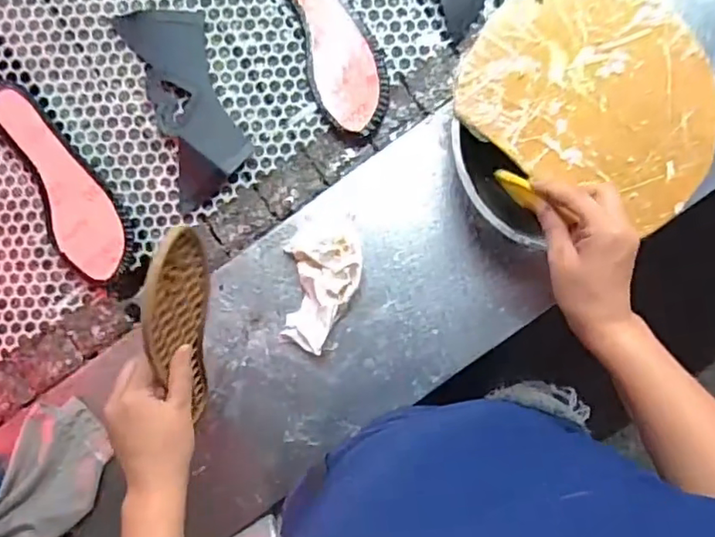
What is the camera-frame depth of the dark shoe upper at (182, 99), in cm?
61.6
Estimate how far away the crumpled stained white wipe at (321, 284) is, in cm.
58.7
